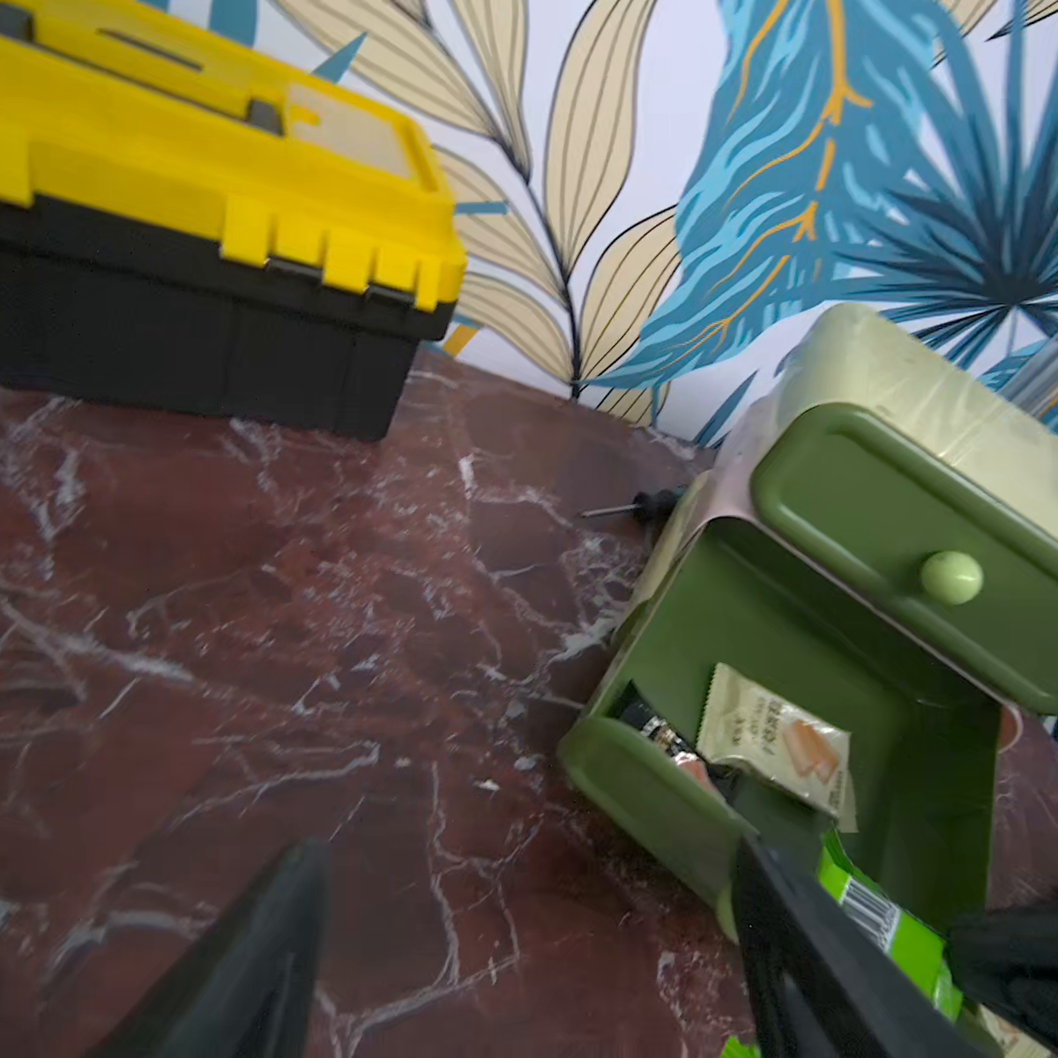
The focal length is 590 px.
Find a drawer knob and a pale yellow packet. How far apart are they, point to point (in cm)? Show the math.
Drawer knob: at (949, 575), depth ≈ 27.8 cm
Pale yellow packet: at (762, 736), depth ≈ 31.9 cm
Difference across the image ≈ 11.1 cm
Depth difference = 31.9 − 27.8 = 4.1 cm
Total distance = √(difference across the image² + depth difference²) = √(11.1² + 4.1²) = 11.8 cm
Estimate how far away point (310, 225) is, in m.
0.326
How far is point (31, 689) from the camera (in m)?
0.265
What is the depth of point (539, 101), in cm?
48.0
